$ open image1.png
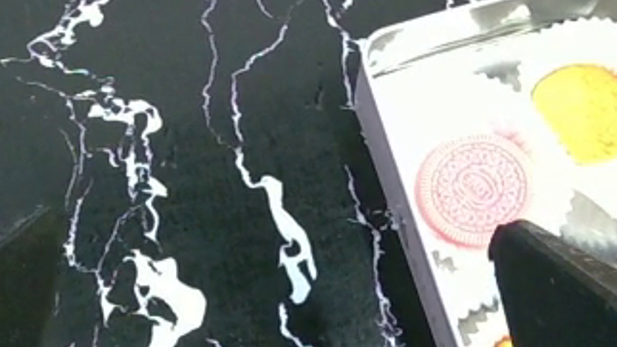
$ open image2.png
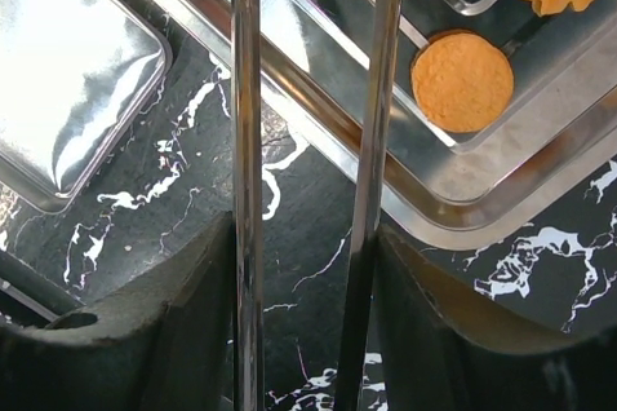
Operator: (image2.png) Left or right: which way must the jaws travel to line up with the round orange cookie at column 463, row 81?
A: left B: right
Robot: B
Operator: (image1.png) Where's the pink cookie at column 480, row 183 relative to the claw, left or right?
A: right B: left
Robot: A
